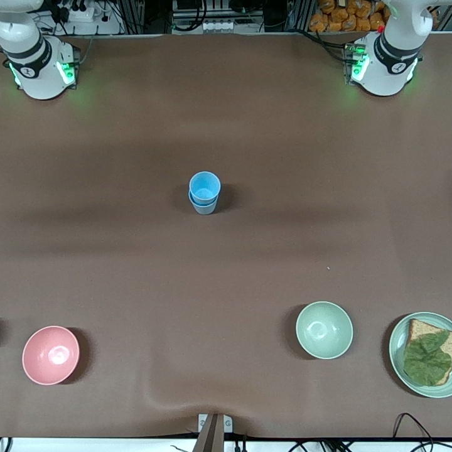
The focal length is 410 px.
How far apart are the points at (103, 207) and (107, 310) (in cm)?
28.7
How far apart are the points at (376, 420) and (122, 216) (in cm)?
80.6
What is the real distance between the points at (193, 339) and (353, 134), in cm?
74.4
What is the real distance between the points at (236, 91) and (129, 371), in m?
0.855
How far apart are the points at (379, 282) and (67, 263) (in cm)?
81.6
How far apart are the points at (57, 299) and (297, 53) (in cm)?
102.6
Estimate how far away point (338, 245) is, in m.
1.099
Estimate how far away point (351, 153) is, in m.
1.191
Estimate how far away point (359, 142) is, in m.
1.205
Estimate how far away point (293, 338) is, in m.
1.006
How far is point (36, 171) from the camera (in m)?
1.195
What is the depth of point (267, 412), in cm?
95.2
